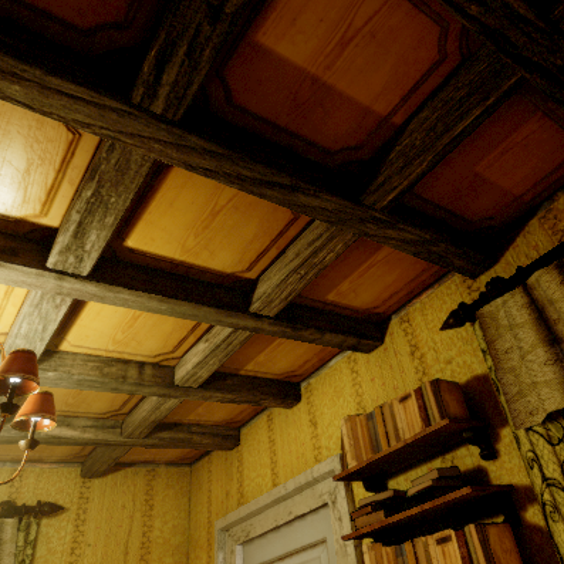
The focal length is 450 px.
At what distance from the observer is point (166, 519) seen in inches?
163

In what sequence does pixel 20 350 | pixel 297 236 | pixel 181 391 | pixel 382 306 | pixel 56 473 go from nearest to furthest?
pixel 20 350 → pixel 297 236 → pixel 382 306 → pixel 181 391 → pixel 56 473

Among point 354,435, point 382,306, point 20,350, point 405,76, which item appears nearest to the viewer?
point 405,76

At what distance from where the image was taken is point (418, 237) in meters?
1.88

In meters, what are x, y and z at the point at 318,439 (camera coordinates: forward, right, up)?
(2.99, 0.25, -0.96)

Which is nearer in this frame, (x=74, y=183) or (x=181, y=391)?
(x=74, y=183)

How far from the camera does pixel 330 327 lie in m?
2.49

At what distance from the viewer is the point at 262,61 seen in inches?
51.2

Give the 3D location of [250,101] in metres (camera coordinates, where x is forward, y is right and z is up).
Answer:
(1.41, -0.10, 0.58)

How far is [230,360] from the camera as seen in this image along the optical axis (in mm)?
2889

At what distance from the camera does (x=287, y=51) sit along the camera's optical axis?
1.28 metres

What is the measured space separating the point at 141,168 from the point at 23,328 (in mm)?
1097

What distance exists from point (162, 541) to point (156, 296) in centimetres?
282

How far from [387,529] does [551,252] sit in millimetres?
1421

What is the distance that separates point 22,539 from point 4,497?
0.34m

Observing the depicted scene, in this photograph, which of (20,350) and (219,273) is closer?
(20,350)

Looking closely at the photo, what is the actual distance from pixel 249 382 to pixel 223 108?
80.1 inches

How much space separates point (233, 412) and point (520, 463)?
2.19 meters

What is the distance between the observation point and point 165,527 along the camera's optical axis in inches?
161

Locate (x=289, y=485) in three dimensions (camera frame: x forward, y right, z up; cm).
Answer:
(306, 7, -124)

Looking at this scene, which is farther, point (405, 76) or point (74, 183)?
point (74, 183)

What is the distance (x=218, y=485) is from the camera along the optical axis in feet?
13.0

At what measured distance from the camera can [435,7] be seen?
1186 mm
